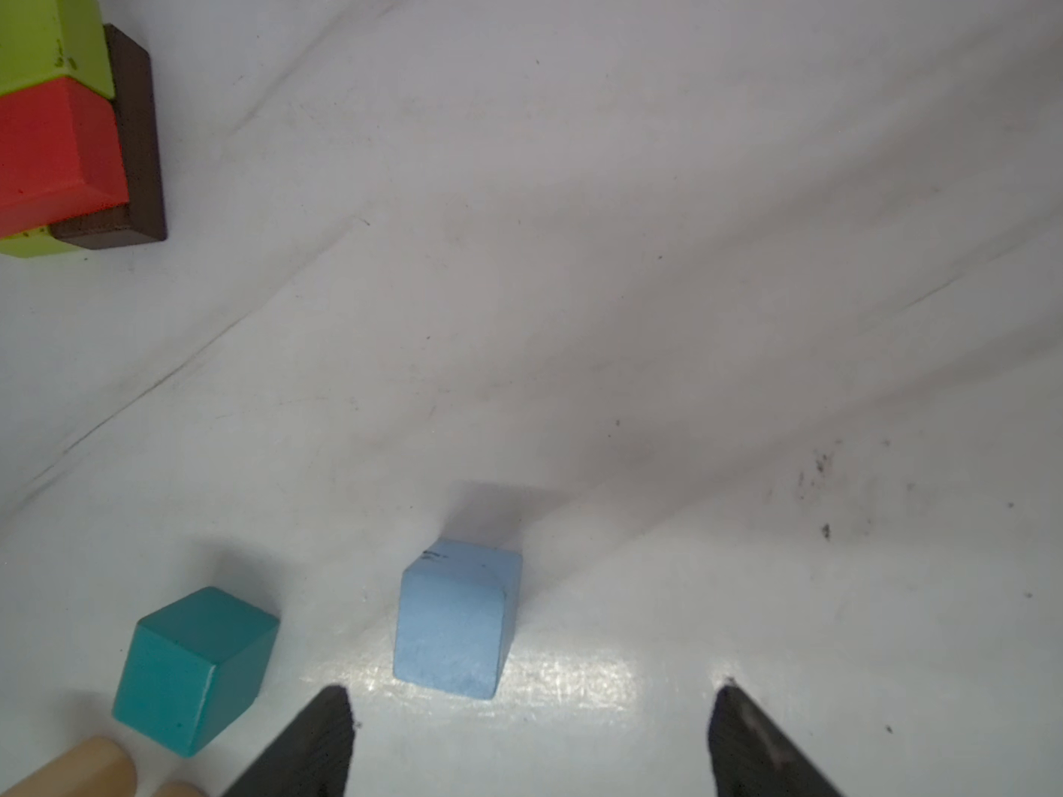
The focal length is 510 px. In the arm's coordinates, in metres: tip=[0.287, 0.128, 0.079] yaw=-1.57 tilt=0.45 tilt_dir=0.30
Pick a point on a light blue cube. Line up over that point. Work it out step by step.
Light blue cube: pixel (456, 617)
Where the gripper would land: (554, 586)
Error right in the picture ≈ -0.024 m
Error up in the picture ≈ 0.001 m
Picture right, in the arm's axes = (cos(yaw), sin(yaw)) = (cos(-1.57), sin(-1.57)) = (0.001, -1.000)
Picture up, in the arm's axes = (-sin(yaw), cos(yaw)) = (1.000, 0.001)
Move = error right × picture right + error up × picture up = -0.024 × (0.001, -1.000) + 0.001 × (1.000, 0.001) = (0.001, 0.024) m
Target = tip + move = (0.287, 0.128) + (0.001, 0.024) = (0.288, 0.152) m
Distance to move = √(0.001² + 0.024²) = 0.024 m
Lined up before moving (within 0.02 m)? 0.024 ≥ 0.02, so no
